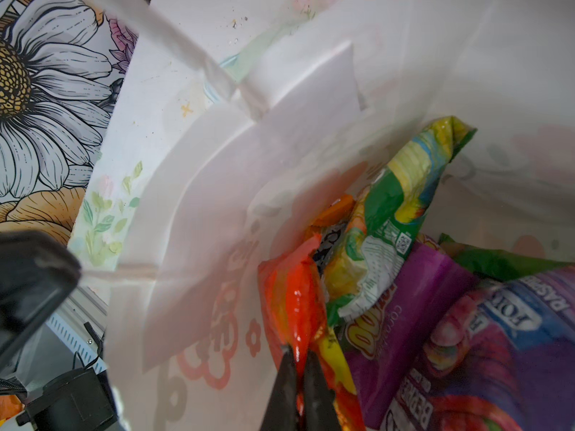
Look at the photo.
(1) Camera distance of the surface at <73, 76>?
Solution: ~441 mm
(2) Quick sanity check: the surface at <183, 172> more than 40 mm out from the camera? (yes/no)
Solution: Yes
(3) Compute the norm of the vector from the surface at <253, 13> to the surface at <444, 305>.
Solution: ~427 mm
(4) Along the viewing direction, how far away is the surface at <253, 13>?
Solution: ~374 mm
(5) depth of the surface at <302, 323>
Solution: ~84 mm
(6) What's the z-distance of the surface at <352, 280> from the camera?
Solution: ~128 mm
